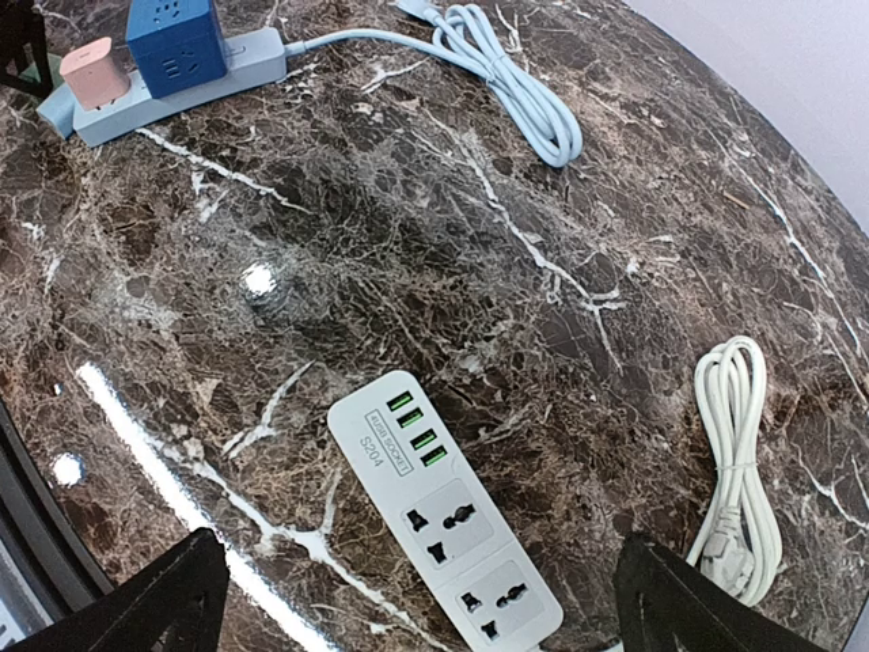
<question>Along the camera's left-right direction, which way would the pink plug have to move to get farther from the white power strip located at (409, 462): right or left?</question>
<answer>left</answer>
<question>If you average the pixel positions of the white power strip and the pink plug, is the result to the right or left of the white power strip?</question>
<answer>left</answer>
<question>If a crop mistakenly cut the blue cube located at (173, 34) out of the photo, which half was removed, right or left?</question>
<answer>left</answer>
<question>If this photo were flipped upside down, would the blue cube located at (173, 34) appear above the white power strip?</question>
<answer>no</answer>
